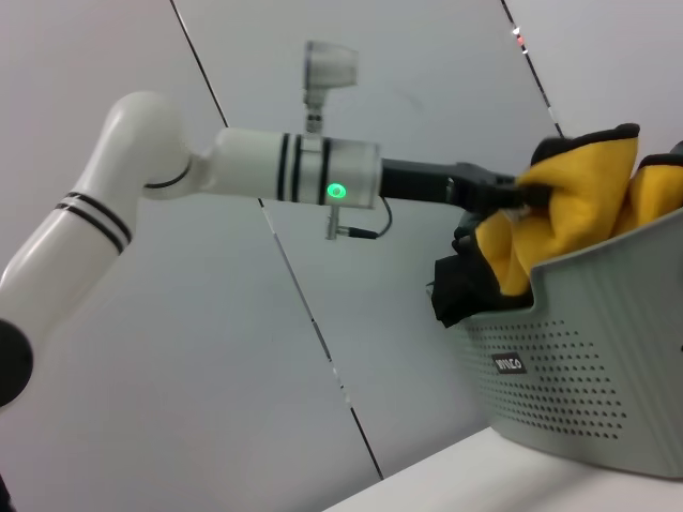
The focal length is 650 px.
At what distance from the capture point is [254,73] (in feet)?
2.66

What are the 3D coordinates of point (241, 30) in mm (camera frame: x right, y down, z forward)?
(-124, -281, 814)

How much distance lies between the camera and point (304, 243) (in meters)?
0.80

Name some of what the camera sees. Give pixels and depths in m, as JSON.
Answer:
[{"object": "light grey perforated storage box", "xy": [598, 332], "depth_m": 0.489}, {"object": "yellow towel", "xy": [582, 204], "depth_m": 0.511}]

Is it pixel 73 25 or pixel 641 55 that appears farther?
pixel 73 25

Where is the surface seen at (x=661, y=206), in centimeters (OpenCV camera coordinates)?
(24.3, -3.8, 49.6)

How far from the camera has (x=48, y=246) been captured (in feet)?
1.39

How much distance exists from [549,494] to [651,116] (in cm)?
40.2

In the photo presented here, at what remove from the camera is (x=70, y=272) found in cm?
42.8

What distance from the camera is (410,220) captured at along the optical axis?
818 mm

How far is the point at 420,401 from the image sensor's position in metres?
0.82

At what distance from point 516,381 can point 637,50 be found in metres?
0.36

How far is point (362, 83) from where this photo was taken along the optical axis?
82.5 centimetres

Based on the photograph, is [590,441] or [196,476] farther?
[196,476]

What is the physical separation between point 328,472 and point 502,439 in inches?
8.40

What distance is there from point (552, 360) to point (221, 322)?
398mm

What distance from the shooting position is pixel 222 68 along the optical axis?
80.7cm

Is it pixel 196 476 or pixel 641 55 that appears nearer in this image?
pixel 641 55
